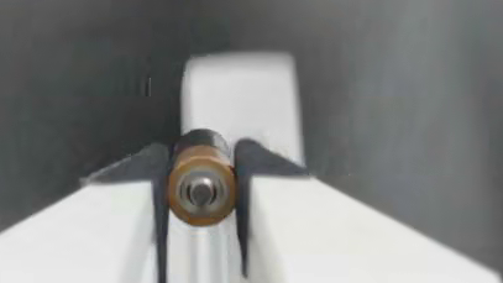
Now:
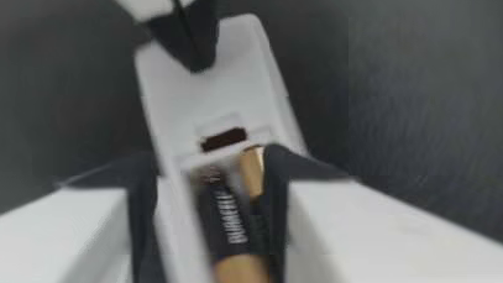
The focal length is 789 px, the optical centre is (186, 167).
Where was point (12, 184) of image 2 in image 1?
[54, 147]
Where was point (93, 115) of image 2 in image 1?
[134, 109]
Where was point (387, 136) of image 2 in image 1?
[370, 187]
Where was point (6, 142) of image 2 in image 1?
[55, 112]
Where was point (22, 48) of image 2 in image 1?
[86, 40]
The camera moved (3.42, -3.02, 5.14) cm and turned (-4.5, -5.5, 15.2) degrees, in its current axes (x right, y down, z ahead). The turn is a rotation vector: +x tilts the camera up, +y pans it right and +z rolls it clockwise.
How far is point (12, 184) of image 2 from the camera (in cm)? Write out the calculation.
In image 1: (54, 147)
Lens distortion: small
With the camera's turn undone = (54, 147) rotated by (4.5, 5.5, -15.2) degrees = (121, 111)
Shift in x = 121 - 12 = 109 px
Pixels from centre = 121 - 186 = -65 px
Depth = (focal length * move right - pixels from centre * move ahead) / shift = (789 * 3.42 - (-65) * 5.14) / 109 = (2698.38 - (-334.1)) / 109 = 3032.48 / 109 = 27.8 cm
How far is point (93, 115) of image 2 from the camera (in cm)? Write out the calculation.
In image 1: (134, 109)
Lens distortion: small
With the camera's turn undone = (134, 109) rotated by (4.5, 5.5, -15.2) degrees = (187, 53)
Shift in x = 187 - 93 = 94 px
Pixels from centre = 187 - 186 = 1 px
Depth = (focal length * move right - pixels from centre * move ahead) / shift = (789 * 3.42 - 1 * 5.14) / 94 = (2698.38 - 5.14) / 94 = 2693.24 / 94 = 28.7 cm
